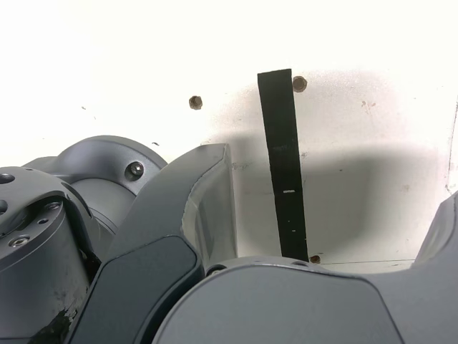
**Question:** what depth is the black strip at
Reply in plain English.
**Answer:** From where the picture was taken, the black strip is about 6.6 inches away.

